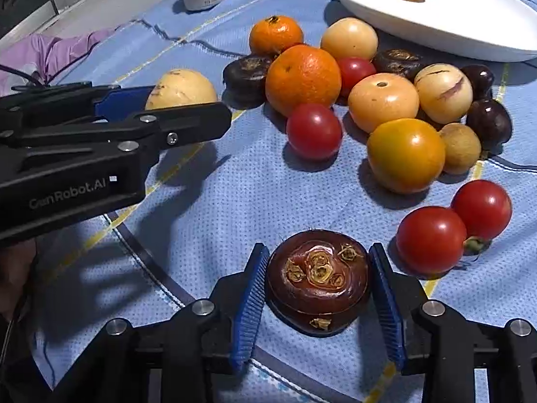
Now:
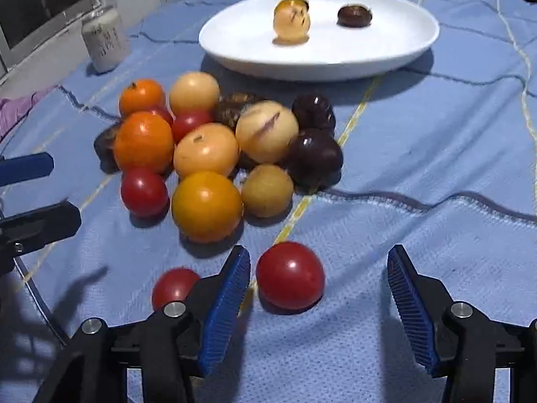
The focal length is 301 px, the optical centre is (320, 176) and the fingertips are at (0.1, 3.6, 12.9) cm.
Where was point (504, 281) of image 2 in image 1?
out of view
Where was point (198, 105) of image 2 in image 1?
[361, 52]
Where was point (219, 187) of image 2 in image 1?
[430, 136]
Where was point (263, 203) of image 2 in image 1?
[460, 159]
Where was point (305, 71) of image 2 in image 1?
[452, 44]
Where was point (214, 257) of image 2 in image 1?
[406, 208]
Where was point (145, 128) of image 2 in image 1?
[317, 62]
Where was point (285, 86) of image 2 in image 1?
[431, 53]
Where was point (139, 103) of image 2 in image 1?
[282, 39]
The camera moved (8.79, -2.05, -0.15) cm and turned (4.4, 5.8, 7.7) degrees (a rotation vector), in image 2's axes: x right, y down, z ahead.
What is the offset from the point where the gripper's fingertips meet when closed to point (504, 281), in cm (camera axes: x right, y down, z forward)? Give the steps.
Match in image 1: out of view, so can't triangulate
Estimated depth ≈ 12.9 cm
Right of the camera ≈ 9.7 cm
Down from the camera ≈ 5.5 cm
Offset = (right, down, depth) − fingertips = (9.7, 5.5, 12.9) − (0.1, 3.6, 12.9) = (9.6, 1.9, 0.0) cm
Between the fingers? no
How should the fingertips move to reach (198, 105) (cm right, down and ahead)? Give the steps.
Match in image 1: (361, 52)
Lens distortion: too large to triangulate
Estimated depth ≈ 20.6 cm
Right of the camera ≈ -9.0 cm
Down from the camera ≈ -5.3 cm
Offset = (right, down, depth) − fingertips = (-9.0, -5.3, 20.6) − (0.1, 3.6, 12.9) = (-9.1, -8.9, 7.7) cm
Between the fingers? no
